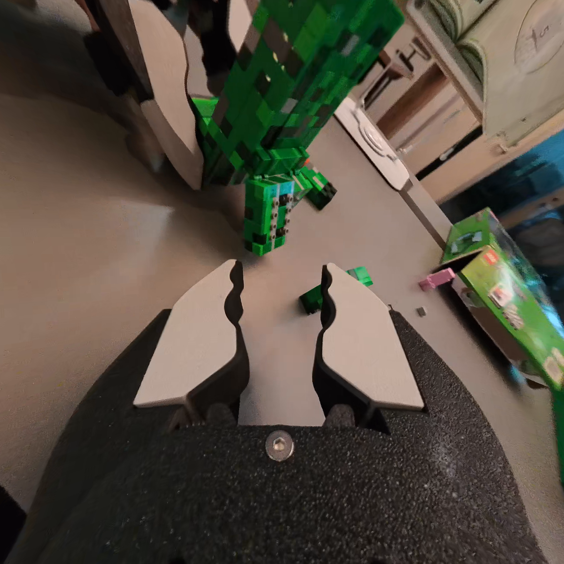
Could you tell me how far apart point [106, 404] and point [205, 318] really are?
Approximately 36 millimetres.

Is point [205, 318] or is point [273, 79] the farther one from the camera?
Point [273, 79].

does point [106, 404] sit closer to the lens than point [47, 337] does
Yes.

